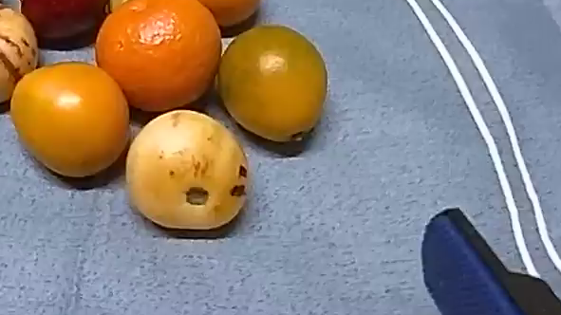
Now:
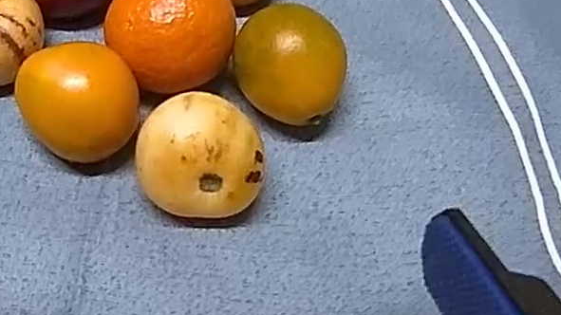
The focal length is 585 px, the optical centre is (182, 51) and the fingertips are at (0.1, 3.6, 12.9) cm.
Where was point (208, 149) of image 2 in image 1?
[195, 164]
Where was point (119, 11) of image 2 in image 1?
[110, 33]
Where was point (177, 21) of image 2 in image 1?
[165, 42]
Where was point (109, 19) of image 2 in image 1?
[100, 40]
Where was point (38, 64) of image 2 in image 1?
[33, 83]
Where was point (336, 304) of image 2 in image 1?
[317, 310]
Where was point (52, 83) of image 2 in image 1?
[47, 102]
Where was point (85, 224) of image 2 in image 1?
[79, 235]
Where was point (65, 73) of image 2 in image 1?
[58, 92]
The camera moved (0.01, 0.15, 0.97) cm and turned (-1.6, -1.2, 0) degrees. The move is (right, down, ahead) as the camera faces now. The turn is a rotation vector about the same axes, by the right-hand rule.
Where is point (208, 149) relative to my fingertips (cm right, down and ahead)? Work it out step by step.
Match in image 1: (195, 164)
Lens distortion: small
Corrected for the turn = (195, 164) rotated by (1.6, 1.2, 0) degrees = (207, 147)
Shift in y = 147 − 149 = -2 px, too small to triangulate
Depth ≈ 15.6 cm
Right of the camera = (x − centre x) × depth / focal length = (208 − 182) × 15.6 / 585 = 0.7 cm
Down from the camera = (y − centre y) × depth / focal length = (149 − 51) × 15.6 / 585 = 2.6 cm
From the fingertips = (right, down, depth) − fingertips = (0.7, 2.6, 15.6) − (0.1, 3.6, 12.9) = (0.6, -1.0, 2.7) cm
Between the fingers? no
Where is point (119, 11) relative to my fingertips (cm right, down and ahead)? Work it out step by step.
Match in image 1: (110, 33)
Lens distortion: small
Corrected for the turn = (110, 33) rotated by (1.6, 1.2, 0) degrees = (122, 17)
Shift in y = 17 − 11 = 6 px, too small to triangulate
Depth ≈ 19.4 cm
Right of the camera = (x − centre x) × depth / focal length = (119 − 182) × 19.4 / 585 = -2.1 cm
Down from the camera = (y − centre y) × depth / focal length = (11 − 51) × 19.4 / 585 = -1.3 cm
From the fingertips = (right, down, depth) − fingertips = (-2.1, -1.3, 19.4) − (0.1, 3.6, 12.9) = (-2.2, -4.9, 6.5) cm
Between the fingers? no
